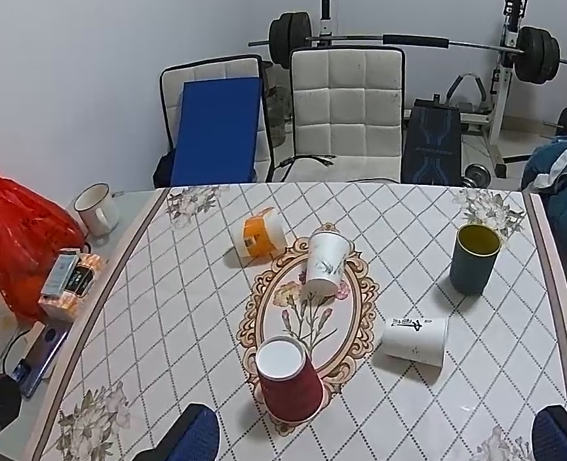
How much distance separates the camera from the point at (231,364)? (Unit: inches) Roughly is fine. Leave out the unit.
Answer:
23
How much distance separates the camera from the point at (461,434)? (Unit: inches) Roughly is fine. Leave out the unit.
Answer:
18
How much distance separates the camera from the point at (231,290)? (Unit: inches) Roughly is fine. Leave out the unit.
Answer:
28
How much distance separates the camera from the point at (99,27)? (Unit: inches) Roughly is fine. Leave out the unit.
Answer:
42
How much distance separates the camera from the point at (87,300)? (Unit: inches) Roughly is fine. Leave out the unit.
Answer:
29
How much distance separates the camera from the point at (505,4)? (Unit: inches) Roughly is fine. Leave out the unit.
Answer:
73
